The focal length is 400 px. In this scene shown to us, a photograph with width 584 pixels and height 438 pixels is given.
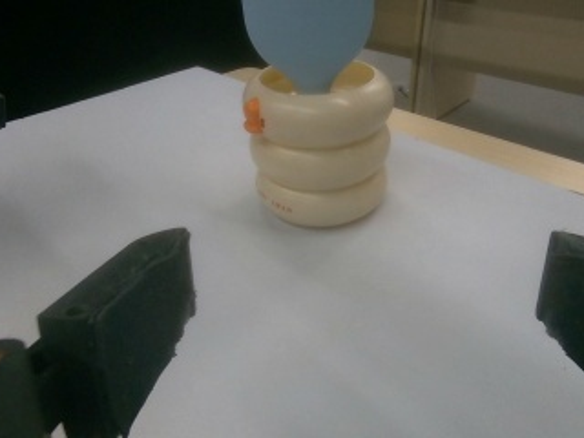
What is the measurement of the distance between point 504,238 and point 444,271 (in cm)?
6.0

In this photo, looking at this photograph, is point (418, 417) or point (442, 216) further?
point (442, 216)

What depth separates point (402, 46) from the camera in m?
1.731

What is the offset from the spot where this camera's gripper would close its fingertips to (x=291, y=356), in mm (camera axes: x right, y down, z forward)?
(-19, 67, 103)

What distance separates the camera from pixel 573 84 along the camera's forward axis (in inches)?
54.05

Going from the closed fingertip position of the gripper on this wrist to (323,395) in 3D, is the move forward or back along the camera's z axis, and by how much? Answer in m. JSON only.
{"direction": "forward", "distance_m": 0.083}

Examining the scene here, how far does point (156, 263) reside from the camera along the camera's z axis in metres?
0.077

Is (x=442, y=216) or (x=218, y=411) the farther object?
(x=442, y=216)

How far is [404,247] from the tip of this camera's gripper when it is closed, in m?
0.174

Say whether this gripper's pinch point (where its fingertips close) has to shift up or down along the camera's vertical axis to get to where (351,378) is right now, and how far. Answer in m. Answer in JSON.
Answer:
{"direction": "down", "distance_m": 0.075}

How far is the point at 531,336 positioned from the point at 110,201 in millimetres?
328

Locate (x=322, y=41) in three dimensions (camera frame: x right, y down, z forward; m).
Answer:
(0.017, -0.097, 0.216)

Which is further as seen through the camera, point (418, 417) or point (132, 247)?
point (418, 417)

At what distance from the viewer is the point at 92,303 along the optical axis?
6.4cm

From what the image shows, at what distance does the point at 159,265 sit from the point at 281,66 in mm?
185

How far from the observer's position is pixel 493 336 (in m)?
0.210

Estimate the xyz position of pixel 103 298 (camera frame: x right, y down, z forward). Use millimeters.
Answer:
(-30, 13, 65)

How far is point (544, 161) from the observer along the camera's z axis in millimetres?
391

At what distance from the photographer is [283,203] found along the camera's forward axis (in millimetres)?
284

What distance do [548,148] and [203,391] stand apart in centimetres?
199.5

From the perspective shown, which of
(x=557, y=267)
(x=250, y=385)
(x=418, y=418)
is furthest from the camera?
(x=250, y=385)

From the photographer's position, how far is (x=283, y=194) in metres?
0.282

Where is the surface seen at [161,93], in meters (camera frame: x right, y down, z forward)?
(-0.173, -0.168, 0.549)

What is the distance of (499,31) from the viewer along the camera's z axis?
144.9 cm

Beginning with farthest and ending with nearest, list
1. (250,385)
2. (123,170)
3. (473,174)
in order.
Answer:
(123,170) > (473,174) > (250,385)
